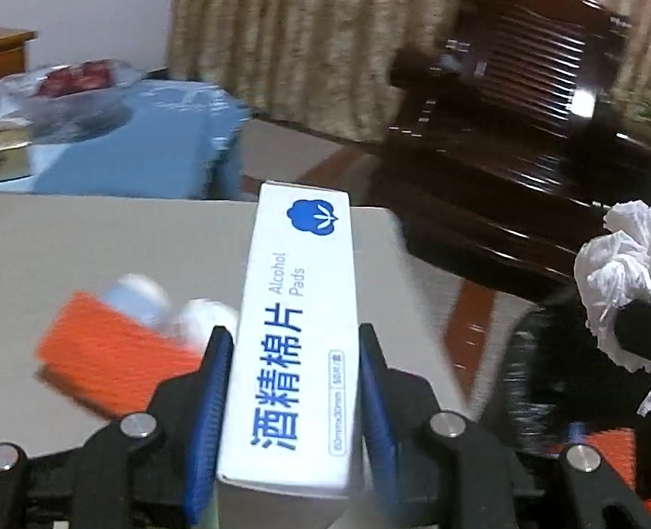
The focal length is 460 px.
Between point (471, 240) and point (282, 101), the one more in the foreground is point (471, 240).
As for point (592, 125) and point (278, 120), the farther away is point (278, 120).
Looking at point (187, 413) and point (139, 40), the one further back is point (139, 40).
The range from the camera to point (375, 121) is 2.2 m.
As the crow flies, point (278, 120) to point (187, 413) is 2.4 m.
